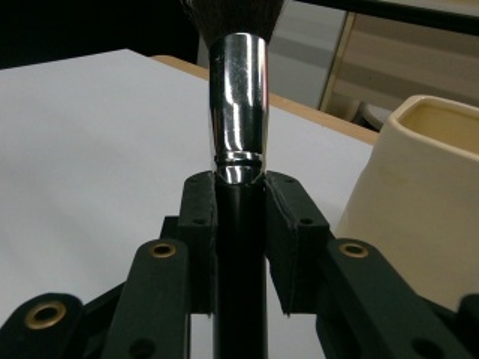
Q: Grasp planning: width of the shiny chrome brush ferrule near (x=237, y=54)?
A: approximately 0.6 in
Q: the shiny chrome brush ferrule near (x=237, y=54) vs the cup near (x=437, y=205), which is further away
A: the cup
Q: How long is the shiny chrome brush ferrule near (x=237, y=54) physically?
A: approximately 1.6 in
